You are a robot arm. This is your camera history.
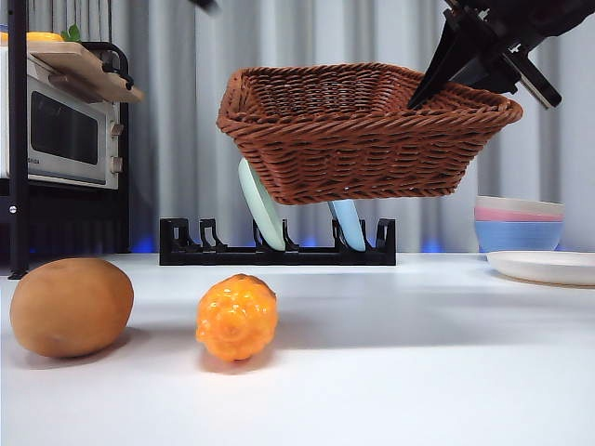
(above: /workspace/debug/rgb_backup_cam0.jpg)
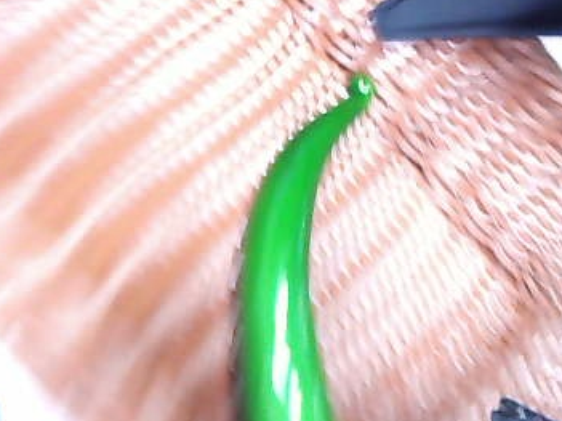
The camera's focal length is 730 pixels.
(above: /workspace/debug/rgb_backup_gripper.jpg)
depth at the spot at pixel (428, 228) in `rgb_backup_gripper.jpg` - 30 centimetres
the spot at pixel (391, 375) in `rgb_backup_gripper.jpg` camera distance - 27 centimetres
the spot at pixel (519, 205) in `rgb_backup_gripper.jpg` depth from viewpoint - 29 centimetres
